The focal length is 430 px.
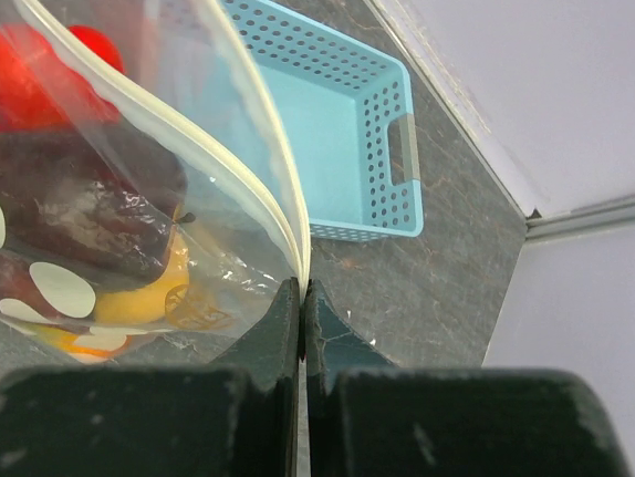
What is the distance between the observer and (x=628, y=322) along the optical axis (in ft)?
1.819

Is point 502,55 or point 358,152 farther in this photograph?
point 502,55

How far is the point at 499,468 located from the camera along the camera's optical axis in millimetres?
30

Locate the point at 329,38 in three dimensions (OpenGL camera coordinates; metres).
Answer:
(0.012, 0.208, -0.446)

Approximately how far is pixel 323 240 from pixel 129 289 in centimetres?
33.9

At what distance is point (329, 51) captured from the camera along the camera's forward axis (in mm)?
466

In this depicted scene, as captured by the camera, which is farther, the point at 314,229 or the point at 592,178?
the point at 592,178

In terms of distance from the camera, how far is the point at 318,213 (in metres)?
0.486

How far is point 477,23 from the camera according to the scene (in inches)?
24.16

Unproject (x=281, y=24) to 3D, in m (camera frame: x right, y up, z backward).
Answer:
(-0.036, 0.211, -0.423)

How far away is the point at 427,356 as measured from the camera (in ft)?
1.811

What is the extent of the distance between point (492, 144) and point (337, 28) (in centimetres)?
33.1

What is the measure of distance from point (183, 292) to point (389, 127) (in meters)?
0.420

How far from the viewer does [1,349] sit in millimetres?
299

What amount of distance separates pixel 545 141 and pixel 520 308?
26.8cm

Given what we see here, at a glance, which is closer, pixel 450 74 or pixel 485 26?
pixel 485 26

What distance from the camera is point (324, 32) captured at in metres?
0.437

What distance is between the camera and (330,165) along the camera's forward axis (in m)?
0.512

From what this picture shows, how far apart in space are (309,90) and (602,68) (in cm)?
39.9

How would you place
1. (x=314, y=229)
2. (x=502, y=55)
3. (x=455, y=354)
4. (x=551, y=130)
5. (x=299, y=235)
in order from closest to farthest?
(x=299, y=235)
(x=314, y=229)
(x=455, y=354)
(x=502, y=55)
(x=551, y=130)

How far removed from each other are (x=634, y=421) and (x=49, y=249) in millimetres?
573

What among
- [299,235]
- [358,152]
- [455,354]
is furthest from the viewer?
[455,354]

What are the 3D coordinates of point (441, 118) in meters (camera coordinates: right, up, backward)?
(0.192, 0.185, -0.670)
